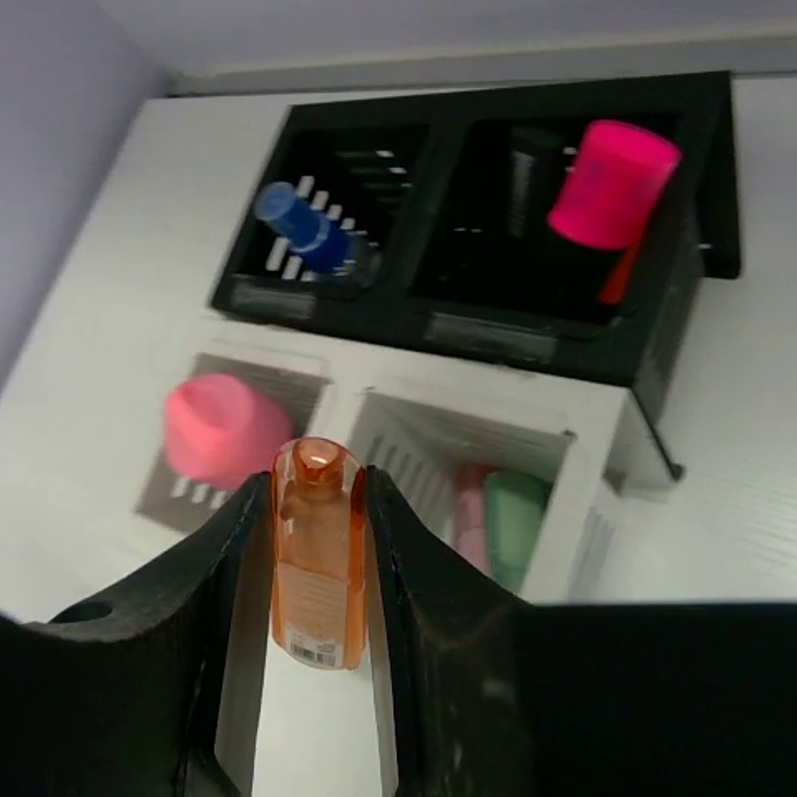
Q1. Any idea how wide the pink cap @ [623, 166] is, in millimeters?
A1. 26 millimeters

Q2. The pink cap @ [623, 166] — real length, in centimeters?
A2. 3.7 centimeters

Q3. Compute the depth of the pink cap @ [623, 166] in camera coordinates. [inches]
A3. 7.4 inches

